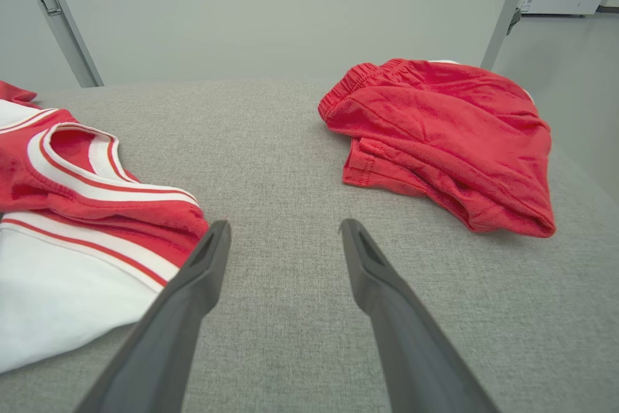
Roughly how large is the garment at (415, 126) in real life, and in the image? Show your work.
Real size ≈ 16.2 cm
Endpoints: (327, 93), (546, 176)
Size in the image = √((546 - 327)² + (176 - 93)²) = 234 px
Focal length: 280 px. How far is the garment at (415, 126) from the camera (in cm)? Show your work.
Depth = focal length × real size / size in the image = 280 × 16.2 / 234 = 19.4 cm
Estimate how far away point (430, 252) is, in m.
0.17
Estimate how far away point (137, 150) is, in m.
0.26
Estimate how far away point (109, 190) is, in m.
0.18
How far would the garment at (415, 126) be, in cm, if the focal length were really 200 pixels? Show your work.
Depth = focal length × real size / size in the image = 200 × 16.2 / 234 = 13.8 cm
